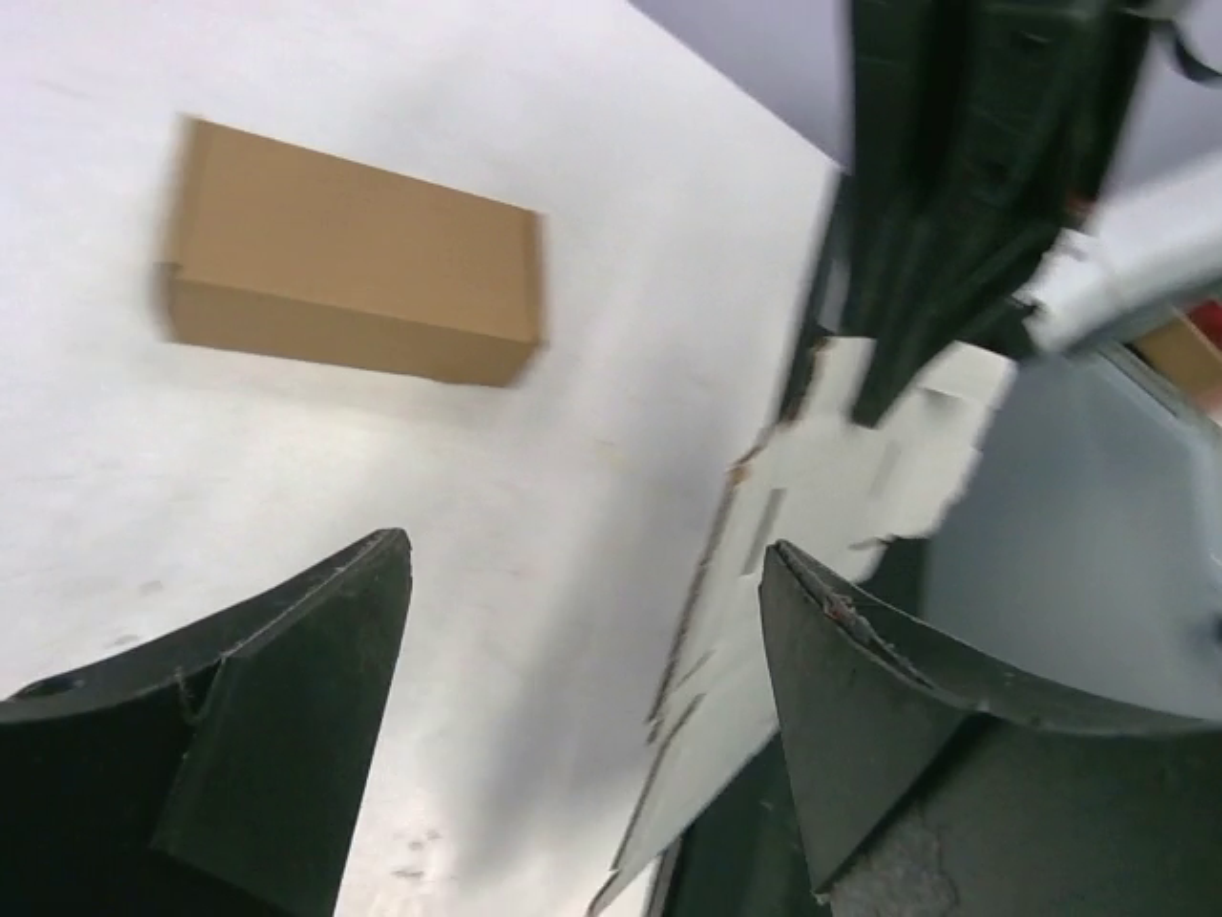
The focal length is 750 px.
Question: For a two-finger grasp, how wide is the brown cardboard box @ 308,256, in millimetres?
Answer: About 102 mm.

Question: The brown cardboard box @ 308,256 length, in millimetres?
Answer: Best guess, 178 mm.

